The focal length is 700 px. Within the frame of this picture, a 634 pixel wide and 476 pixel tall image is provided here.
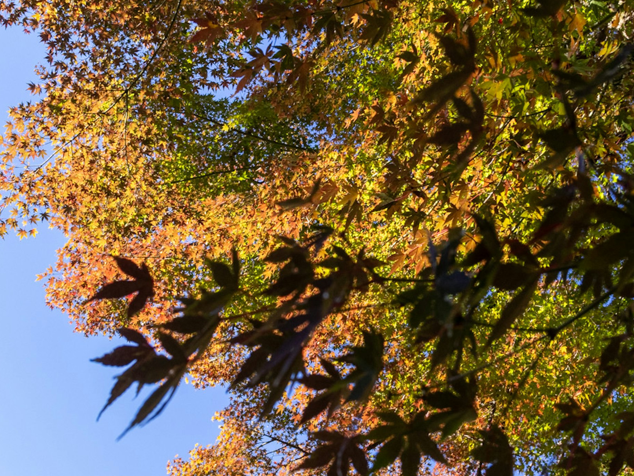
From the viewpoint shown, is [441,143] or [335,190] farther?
[335,190]

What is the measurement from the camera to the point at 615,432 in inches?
65.6

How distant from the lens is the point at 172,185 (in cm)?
1295

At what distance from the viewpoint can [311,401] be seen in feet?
4.50

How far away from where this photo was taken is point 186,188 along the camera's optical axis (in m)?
13.6

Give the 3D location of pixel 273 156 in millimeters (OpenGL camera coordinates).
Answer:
(-894, 1634, -14132)

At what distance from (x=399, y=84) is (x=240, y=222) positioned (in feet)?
8.36

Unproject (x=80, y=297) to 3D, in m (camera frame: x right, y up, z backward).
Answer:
(-4.08, -1.03, -11.90)

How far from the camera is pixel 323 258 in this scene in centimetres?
150

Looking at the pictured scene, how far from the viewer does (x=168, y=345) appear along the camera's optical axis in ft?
4.05

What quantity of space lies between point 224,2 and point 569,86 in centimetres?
734

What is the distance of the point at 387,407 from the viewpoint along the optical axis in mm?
5777

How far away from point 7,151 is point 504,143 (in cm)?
616

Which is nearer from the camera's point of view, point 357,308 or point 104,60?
point 357,308

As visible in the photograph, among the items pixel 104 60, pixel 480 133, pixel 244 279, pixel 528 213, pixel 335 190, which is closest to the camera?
pixel 480 133

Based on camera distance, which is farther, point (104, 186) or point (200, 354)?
point (104, 186)

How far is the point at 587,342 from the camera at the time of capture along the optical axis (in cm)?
661

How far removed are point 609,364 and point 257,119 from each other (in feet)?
41.8

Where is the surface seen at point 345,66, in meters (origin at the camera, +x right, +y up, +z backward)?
(0.45, 2.80, -11.56)

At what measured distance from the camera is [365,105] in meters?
8.67

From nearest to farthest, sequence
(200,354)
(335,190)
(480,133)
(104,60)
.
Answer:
(200,354) < (480,133) < (335,190) < (104,60)

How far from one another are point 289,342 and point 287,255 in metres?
0.36

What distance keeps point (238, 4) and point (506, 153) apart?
5.58ft
